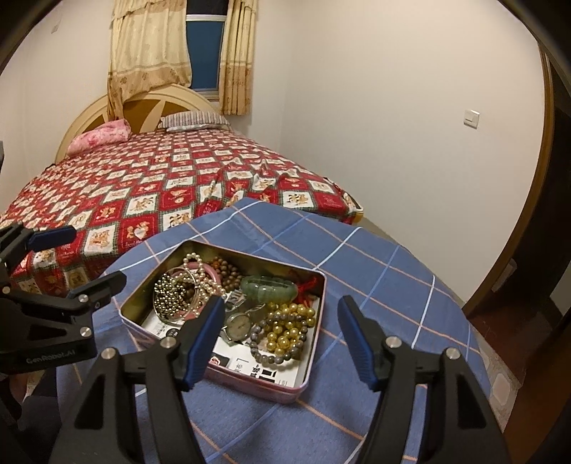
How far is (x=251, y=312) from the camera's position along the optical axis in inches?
9.11

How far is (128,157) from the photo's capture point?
87.2cm

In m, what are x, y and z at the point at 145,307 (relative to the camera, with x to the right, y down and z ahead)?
(-0.163, 0.079, 0.224)

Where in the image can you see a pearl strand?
[200, 277]

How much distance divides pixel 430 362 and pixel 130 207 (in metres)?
0.570

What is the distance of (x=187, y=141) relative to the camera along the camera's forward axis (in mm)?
1179

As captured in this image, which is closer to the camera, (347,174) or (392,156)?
(392,156)

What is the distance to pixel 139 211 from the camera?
16.62 inches

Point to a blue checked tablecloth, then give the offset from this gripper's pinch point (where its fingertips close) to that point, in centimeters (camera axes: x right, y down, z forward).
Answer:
(375,282), offset (15.1, 2.5, 18.8)

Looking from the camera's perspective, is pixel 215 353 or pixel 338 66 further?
pixel 338 66

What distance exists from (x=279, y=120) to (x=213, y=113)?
877 mm

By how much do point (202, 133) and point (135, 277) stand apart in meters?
1.548

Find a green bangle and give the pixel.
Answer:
(268, 288)

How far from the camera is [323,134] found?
178.3cm

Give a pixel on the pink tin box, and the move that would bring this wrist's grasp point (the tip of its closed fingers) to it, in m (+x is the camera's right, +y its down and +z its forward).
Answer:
[250, 384], offset (-0.025, 0.081, 0.024)

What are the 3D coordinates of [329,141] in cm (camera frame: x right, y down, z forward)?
(44.7, -90.0, 173.9)

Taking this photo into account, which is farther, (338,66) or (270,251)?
(338,66)

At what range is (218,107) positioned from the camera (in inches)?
73.94

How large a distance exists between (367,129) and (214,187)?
134.4 centimetres

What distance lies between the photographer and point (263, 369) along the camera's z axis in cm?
19.7

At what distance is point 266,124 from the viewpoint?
2.289m

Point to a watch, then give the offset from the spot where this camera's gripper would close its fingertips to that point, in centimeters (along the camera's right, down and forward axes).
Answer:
(238, 326), offset (-4.4, 5.1, 8.8)
